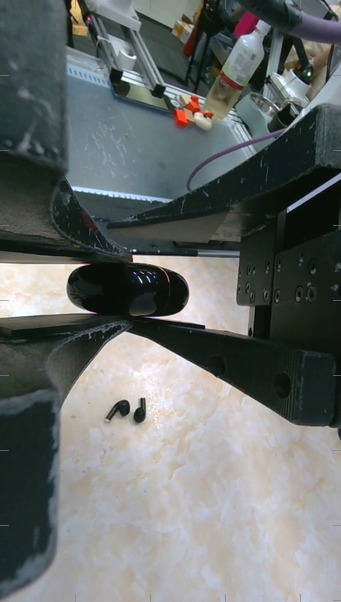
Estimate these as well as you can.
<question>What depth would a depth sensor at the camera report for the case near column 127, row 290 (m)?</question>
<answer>0.123</answer>
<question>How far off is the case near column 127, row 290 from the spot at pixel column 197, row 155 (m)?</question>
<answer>0.713</answer>
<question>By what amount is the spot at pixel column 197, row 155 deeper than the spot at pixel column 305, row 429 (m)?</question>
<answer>0.269</answer>
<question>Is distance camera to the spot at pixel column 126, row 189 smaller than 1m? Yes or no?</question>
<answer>yes</answer>
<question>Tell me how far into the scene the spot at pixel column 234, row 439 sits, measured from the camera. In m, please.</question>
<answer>0.407</answer>
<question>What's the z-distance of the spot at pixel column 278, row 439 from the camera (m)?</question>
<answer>0.439</answer>
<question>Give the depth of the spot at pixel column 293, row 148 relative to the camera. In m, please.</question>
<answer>0.099</answer>
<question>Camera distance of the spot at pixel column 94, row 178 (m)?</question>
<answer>0.532</answer>
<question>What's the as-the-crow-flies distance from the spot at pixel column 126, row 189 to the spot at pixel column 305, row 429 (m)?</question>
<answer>0.502</answer>
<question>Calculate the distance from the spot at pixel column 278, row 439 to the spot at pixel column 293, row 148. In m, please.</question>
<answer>0.438</answer>
